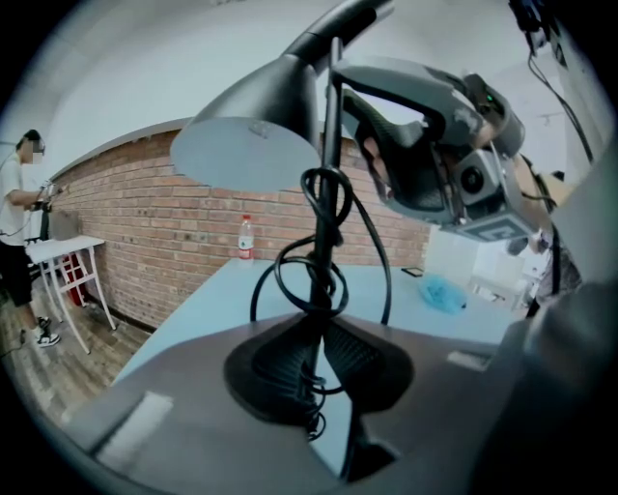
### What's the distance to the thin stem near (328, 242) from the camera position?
I'd say 3.7 inches.

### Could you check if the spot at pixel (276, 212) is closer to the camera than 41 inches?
yes

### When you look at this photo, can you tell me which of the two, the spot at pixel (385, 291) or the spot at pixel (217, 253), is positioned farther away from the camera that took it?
the spot at pixel (217, 253)

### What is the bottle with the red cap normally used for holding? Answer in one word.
Drinks

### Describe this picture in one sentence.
A fisheye view shows a black desk lamp with its cord wrapped around the stem on a light blue table, with another gripper device beside it, a brick wall behind and a person standing at a white table on the left.

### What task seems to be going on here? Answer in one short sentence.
Someone seems to be handling a desk lamp with hand-held grippers.

